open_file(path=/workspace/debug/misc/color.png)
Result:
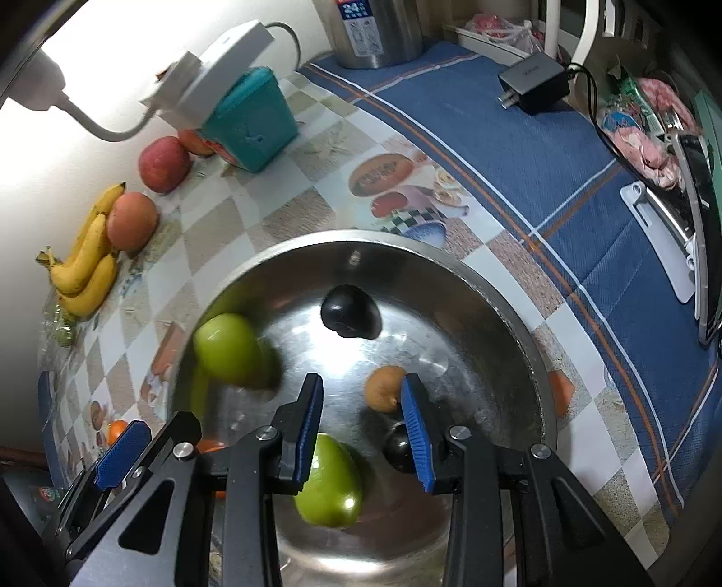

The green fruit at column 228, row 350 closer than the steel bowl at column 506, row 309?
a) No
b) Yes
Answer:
a) No
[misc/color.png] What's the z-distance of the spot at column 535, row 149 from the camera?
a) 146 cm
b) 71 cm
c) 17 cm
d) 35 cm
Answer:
c) 17 cm
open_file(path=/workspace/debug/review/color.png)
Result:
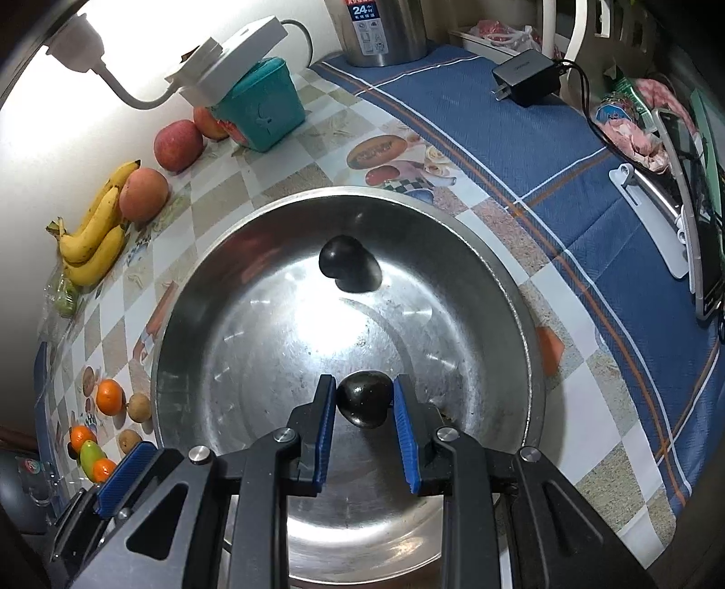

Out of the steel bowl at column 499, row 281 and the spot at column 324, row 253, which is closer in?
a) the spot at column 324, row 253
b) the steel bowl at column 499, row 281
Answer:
b) the steel bowl at column 499, row 281
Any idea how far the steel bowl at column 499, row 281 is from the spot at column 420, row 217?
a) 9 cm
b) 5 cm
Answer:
b) 5 cm
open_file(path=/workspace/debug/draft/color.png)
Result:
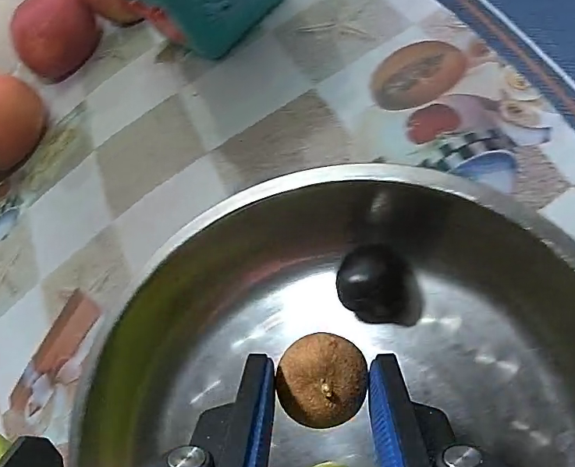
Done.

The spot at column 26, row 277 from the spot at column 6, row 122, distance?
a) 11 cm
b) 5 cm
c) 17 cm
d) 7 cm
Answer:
a) 11 cm
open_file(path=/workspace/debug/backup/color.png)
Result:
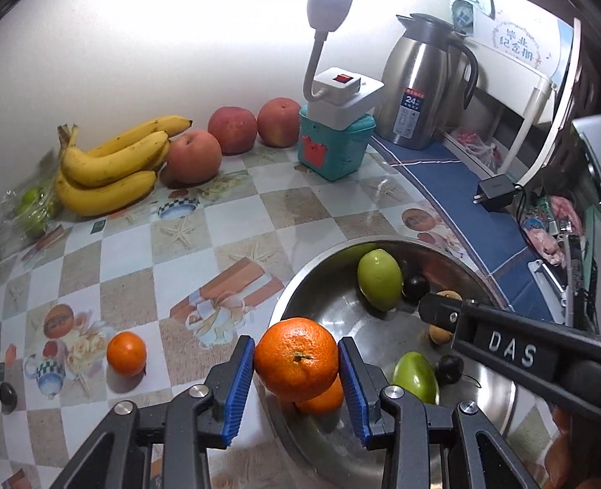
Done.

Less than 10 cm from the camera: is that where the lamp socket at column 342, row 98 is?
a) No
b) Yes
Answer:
a) No
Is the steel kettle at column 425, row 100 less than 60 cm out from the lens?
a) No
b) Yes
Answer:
b) Yes
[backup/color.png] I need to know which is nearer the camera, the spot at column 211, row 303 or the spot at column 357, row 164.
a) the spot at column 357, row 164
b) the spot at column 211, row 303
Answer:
b) the spot at column 211, row 303
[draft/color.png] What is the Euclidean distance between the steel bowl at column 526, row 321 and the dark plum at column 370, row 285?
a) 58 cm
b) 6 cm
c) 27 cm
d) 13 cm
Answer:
b) 6 cm
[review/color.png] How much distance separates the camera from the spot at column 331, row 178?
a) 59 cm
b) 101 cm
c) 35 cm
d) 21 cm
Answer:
d) 21 cm
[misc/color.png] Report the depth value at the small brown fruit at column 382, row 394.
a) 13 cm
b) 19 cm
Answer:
a) 13 cm
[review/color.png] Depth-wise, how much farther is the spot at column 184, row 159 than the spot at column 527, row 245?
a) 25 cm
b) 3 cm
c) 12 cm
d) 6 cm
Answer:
c) 12 cm
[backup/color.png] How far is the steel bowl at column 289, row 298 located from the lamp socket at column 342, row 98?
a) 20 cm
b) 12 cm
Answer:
a) 20 cm
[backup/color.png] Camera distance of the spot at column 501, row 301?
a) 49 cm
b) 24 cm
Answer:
b) 24 cm
